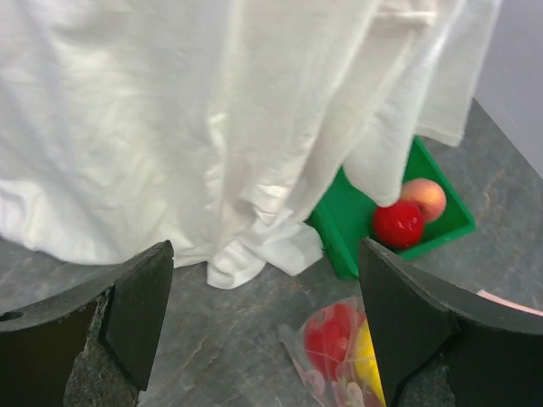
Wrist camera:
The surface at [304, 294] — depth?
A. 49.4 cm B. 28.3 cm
A.
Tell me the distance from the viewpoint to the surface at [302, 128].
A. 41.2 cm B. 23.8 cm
B.
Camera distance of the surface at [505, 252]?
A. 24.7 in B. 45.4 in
A.
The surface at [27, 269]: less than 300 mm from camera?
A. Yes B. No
B.
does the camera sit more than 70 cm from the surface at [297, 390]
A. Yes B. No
B.
